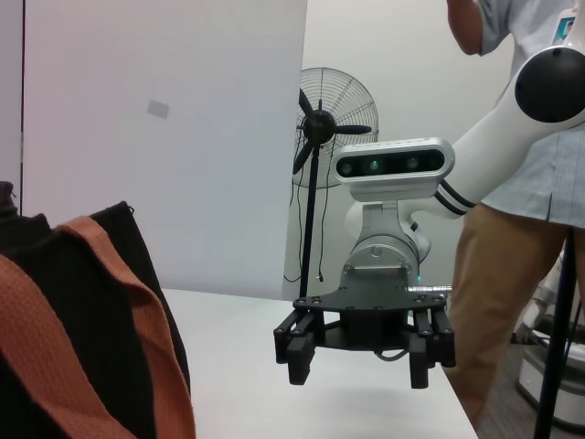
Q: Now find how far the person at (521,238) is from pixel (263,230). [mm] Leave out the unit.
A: 475
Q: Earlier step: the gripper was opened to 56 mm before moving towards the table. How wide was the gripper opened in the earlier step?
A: 56 mm
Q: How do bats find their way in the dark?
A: Many bats make high-pitched calls and listen for the echoes.
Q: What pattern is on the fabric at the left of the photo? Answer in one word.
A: Stripes
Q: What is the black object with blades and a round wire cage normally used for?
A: Moving air to cool people
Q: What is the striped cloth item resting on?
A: The striped cloth item is on the white table.
